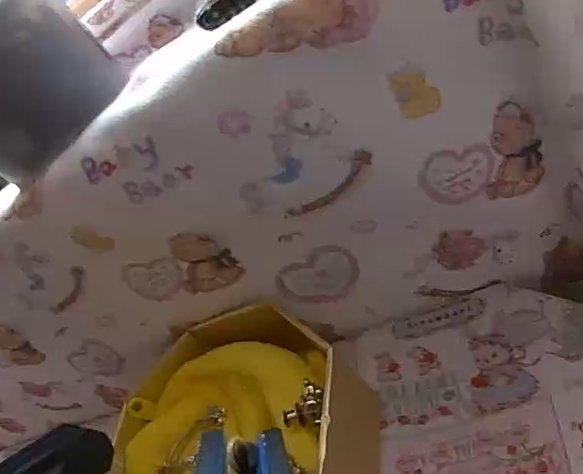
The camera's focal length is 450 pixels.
Q1. Checking: how far is point [331, 214] from my camera right now?
A1. Around 6.4 in.

Q2. Report the depth value at point [171, 139].
A2. Around 5.4 in.

Q3. How far is point [438, 310] from where the picture was taken?
A3. Around 7.6 in.

